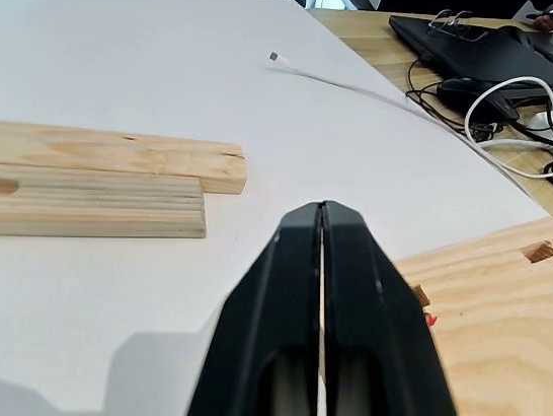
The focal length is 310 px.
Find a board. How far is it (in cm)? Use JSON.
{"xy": [46, 202], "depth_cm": 16.5}
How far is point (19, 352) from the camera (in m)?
0.139
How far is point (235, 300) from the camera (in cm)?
6.5
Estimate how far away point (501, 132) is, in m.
0.409
